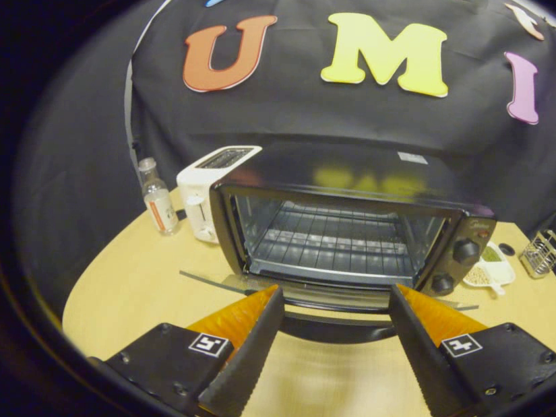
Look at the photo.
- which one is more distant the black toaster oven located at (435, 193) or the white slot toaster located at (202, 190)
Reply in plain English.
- Between the black toaster oven located at (435, 193) and the white slot toaster located at (202, 190), the object deeper in the scene is the white slot toaster.
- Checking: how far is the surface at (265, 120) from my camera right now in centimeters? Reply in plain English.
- The range from the camera to the surface at (265, 120) is 56 centimetres.
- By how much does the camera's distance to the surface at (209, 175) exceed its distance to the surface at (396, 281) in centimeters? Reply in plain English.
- The camera's distance to the surface at (209, 175) is greater than its distance to the surface at (396, 281) by 11 centimetres.
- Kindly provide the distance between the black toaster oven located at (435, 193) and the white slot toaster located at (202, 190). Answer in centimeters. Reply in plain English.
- Measured in 3D, the distance from the black toaster oven located at (435, 193) to the white slot toaster located at (202, 190) is 35 centimetres.
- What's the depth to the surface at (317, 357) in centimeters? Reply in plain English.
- The estimated depth of the surface at (317, 357) from the camera is 21 centimetres.
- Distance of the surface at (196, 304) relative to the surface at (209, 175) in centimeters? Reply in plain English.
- The straight-line distance between the surface at (209, 175) and the surface at (196, 304) is 25 centimetres.
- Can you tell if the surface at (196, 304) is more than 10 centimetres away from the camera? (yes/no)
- yes
